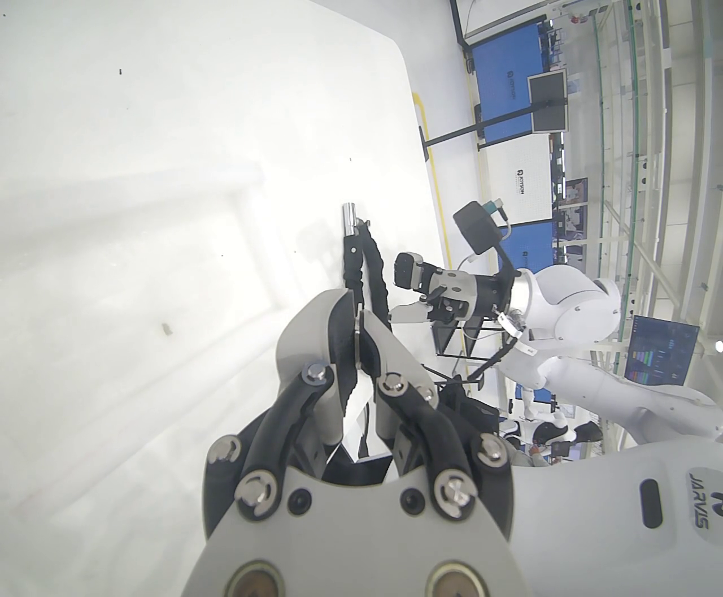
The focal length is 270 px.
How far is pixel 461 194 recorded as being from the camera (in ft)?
11.55

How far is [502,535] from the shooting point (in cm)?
5.1

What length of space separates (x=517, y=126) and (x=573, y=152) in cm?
112.8

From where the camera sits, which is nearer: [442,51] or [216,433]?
[216,433]

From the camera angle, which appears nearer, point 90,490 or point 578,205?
point 90,490

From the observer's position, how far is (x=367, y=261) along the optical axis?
0.46 meters

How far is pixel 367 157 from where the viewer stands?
471mm

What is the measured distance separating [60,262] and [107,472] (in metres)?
0.15

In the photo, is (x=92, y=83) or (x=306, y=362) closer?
(x=306, y=362)

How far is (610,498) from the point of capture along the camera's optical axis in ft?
1.09

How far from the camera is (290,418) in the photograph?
0.256 ft

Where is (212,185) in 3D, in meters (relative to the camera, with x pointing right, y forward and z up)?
(-0.134, 0.246, 0.116)

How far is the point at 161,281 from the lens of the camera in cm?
20.4

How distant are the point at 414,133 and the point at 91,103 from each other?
2.060 feet

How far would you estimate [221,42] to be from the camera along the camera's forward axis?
251mm

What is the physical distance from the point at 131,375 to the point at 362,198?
402 mm

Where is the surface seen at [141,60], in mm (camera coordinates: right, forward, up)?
(-174, 197, 201)

